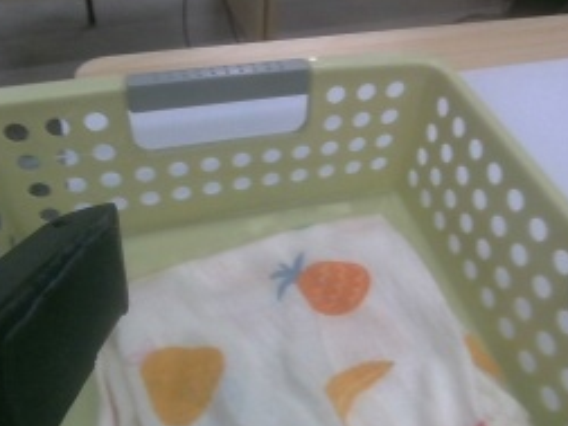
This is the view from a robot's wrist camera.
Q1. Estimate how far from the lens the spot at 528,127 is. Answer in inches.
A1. It's about 12.9 inches away.

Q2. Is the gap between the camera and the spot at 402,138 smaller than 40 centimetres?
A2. Yes.

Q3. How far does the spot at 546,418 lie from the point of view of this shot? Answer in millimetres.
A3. About 185 millimetres from the camera.

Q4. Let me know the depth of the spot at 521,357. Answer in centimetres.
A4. It's about 19.4 centimetres away.

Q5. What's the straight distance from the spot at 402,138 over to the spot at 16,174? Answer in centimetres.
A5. It's about 17.9 centimetres.

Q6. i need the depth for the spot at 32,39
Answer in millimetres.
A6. It's about 1453 millimetres away.

